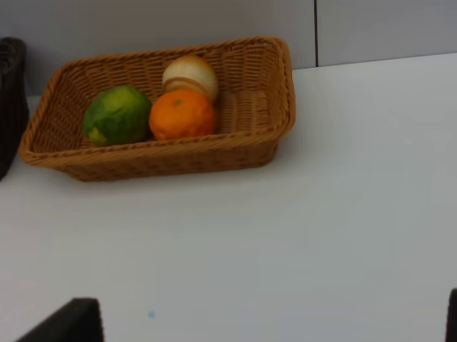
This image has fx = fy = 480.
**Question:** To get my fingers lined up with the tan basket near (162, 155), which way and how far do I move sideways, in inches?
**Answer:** 3.9 in left

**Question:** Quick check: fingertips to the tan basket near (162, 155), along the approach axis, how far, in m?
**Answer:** 0.372 m

